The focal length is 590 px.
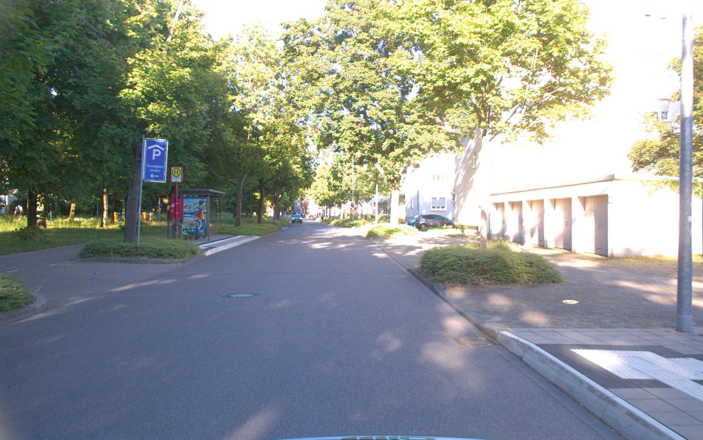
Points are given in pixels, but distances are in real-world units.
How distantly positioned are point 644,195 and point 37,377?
56.6ft

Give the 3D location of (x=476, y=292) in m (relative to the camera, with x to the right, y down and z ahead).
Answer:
(2.43, 1.48, 12.05)

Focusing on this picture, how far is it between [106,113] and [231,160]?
66.0ft

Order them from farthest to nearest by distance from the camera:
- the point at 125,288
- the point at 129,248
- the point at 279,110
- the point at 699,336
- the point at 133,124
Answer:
the point at 279,110, the point at 133,124, the point at 129,248, the point at 125,288, the point at 699,336

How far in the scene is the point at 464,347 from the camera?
25.3 ft

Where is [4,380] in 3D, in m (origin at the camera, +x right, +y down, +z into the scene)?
(-3.66, 1.62, 6.14)

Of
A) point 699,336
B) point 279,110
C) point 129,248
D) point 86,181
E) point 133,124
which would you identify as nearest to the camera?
point 699,336

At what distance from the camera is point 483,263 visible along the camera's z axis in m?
13.0

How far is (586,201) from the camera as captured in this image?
67.8 feet

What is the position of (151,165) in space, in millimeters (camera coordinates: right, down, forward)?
(-6528, -1535, 18697)

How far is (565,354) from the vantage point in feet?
21.3

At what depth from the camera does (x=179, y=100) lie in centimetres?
1913

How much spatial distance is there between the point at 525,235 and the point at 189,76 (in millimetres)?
16239

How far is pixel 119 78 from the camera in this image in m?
18.4

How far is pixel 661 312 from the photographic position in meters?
9.40

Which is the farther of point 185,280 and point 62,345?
point 185,280

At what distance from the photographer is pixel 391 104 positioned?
36.0 metres

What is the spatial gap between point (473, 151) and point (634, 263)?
28840 millimetres

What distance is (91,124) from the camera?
2300 cm

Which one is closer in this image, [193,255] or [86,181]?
[193,255]

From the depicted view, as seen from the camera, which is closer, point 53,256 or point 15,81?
point 15,81

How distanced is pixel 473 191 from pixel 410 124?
8629mm

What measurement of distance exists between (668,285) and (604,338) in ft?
19.1
